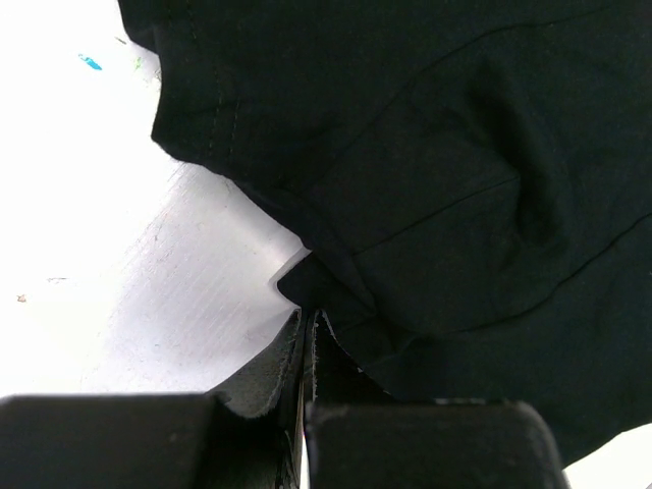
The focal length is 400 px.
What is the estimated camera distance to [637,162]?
0.160 m

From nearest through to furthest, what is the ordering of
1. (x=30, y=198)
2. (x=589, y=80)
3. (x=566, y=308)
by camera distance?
(x=30, y=198) → (x=589, y=80) → (x=566, y=308)

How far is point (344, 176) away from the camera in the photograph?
0.138 meters

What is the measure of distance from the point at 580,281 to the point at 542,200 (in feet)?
0.158

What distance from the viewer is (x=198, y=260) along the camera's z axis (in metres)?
0.137

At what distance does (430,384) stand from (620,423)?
0.390 feet

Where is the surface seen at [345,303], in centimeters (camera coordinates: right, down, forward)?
(0.5, 2.1, 15.1)

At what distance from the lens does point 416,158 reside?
5.50 inches

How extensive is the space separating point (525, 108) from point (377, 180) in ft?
0.191

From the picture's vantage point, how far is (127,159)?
0.122m

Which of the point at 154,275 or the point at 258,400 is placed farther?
the point at 154,275

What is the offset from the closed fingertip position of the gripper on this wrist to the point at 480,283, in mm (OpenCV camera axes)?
(67, -10, 10)

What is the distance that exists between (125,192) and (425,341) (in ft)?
0.408

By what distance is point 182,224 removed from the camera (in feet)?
0.433

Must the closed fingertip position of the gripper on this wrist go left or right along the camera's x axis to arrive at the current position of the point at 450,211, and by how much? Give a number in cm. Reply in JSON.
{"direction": "right", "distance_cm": 5.2}

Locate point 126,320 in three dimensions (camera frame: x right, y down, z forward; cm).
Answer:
(-7.2, 2.5, 13.7)

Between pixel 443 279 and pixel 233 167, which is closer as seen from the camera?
pixel 233 167

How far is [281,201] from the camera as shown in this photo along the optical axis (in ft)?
0.445

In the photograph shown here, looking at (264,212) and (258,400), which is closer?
(258,400)

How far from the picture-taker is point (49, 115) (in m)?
0.114

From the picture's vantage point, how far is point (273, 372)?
86 mm

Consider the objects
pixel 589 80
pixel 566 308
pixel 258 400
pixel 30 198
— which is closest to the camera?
pixel 258 400

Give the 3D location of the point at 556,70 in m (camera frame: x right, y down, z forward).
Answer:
(0.081, -0.064, 0.142)

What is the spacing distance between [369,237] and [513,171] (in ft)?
0.197

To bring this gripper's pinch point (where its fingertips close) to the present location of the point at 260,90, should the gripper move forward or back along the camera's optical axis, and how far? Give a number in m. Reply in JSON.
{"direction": "back", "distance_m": 0.025}

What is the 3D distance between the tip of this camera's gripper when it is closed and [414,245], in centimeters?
4.6

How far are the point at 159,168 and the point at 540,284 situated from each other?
15.3cm
